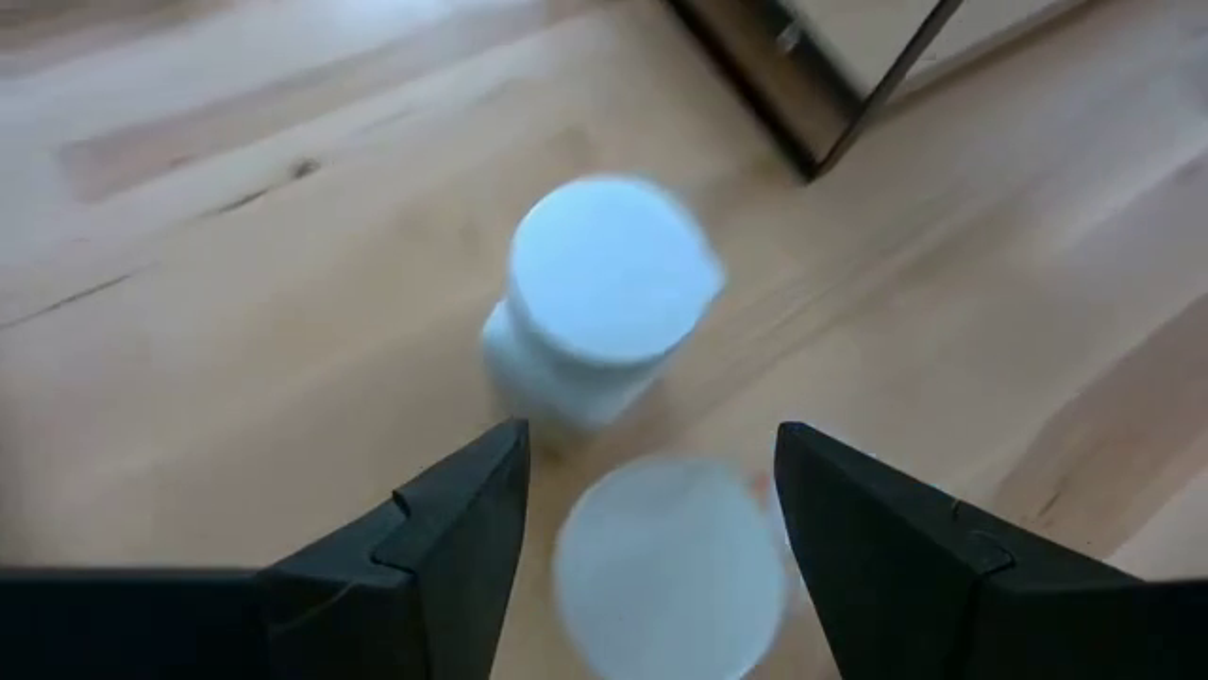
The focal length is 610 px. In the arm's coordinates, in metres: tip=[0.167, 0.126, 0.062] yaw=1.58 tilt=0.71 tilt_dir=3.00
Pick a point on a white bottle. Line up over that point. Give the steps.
White bottle: pixel (604, 310)
Spot straight below the gripper: (612, 497)
Error right in the picture ≈ -0.011 m
Error up in the picture ≈ 0.026 m
Picture right, in the arm's axes = (cos(yaw), sin(yaw)) = (cos(1.58), sin(1.58)) = (-0.009, 1.000)
Picture up, in the arm's axes = (-sin(yaw), cos(yaw)) = (-1.000, -0.009)
Move = error right × picture right + error up × picture up = -0.011 × (-0.009, 1.000) + 0.026 × (-1.000, -0.009) = (-0.026, -0.011) m
Target = tip + move = (0.167, 0.126) + (-0.026, -0.011) = (0.141, 0.115) m
Length of the move = √((-0.026)² + (-0.011)²) = 0.028 m
Lined up already (within 0.02 m)? 0.028 ≥ 0.02, so no
